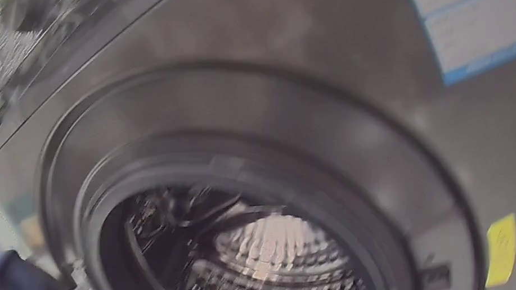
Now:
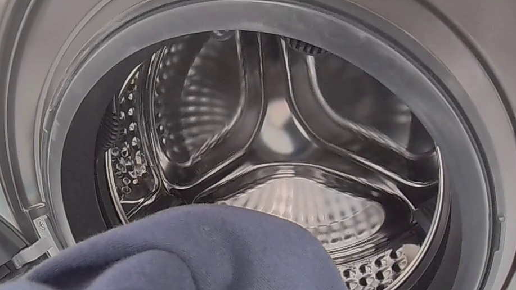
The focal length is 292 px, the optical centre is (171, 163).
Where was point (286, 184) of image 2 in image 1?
[273, 222]
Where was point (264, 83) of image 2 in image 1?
hidden
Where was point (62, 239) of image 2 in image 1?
[97, 285]
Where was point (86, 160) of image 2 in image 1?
[114, 231]
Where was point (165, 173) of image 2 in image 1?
[171, 213]
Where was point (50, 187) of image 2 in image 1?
[89, 254]
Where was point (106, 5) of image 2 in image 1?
[129, 149]
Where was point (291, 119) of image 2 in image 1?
hidden
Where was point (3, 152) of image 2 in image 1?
[46, 224]
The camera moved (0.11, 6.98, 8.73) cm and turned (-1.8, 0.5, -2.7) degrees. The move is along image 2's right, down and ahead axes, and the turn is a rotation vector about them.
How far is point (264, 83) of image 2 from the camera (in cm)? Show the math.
Same point in image 1: hidden, so can't triangulate
Depth by eye ≈ 39.2 cm
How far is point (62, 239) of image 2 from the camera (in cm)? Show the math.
Same point in image 1: (97, 285)
Lens distortion: too large to triangulate
Depth by eye ≈ 26.9 cm
